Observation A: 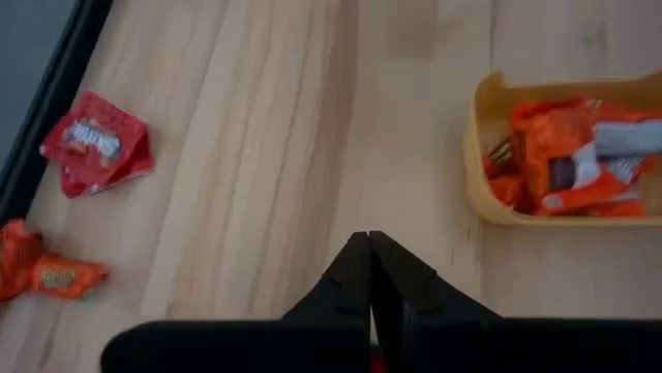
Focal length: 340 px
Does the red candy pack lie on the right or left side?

left

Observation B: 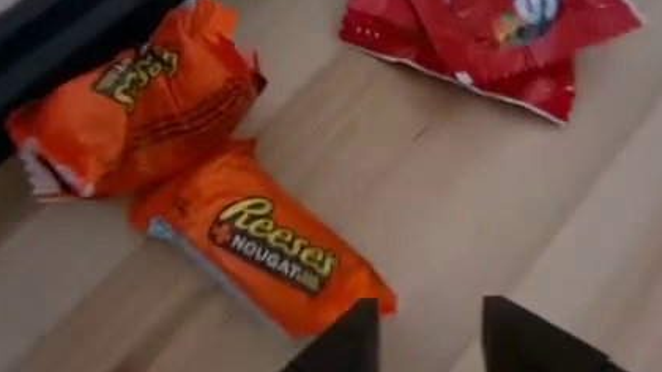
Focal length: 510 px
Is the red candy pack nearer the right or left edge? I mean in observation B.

right

